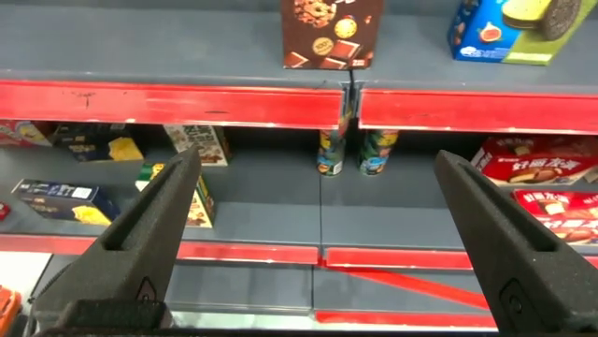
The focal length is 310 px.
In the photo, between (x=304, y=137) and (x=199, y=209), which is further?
(x=304, y=137)

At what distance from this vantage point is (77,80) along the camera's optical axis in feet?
1.009

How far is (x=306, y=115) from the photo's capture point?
32.2cm

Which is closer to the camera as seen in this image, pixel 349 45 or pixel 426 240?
pixel 349 45

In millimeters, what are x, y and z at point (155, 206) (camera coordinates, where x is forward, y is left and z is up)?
(90, 42, -11)

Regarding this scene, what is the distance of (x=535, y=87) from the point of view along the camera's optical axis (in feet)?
0.999

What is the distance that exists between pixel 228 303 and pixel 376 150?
1.916 feet

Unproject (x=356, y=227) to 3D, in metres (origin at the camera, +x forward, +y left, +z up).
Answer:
(0.619, -0.112, -0.119)

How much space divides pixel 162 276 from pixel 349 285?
875 millimetres

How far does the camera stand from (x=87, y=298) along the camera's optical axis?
0.208 ft

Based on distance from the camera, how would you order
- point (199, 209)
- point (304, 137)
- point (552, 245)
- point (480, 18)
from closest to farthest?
point (552, 245) → point (480, 18) → point (199, 209) → point (304, 137)

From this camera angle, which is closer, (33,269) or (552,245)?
(552,245)

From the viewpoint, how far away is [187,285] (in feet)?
2.854

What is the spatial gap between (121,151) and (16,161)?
0.900 feet

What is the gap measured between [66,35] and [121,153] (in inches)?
15.69

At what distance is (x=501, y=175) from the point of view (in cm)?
60.8

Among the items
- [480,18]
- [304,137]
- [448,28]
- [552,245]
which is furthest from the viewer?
[304,137]

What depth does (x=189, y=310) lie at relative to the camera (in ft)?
2.891

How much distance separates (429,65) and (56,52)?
0.395m

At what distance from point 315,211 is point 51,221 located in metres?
0.553

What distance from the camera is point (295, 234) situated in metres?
0.611

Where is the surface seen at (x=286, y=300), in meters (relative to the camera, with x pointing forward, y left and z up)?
(0.856, 0.039, -0.369)

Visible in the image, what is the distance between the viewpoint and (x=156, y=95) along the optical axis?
12.06 inches
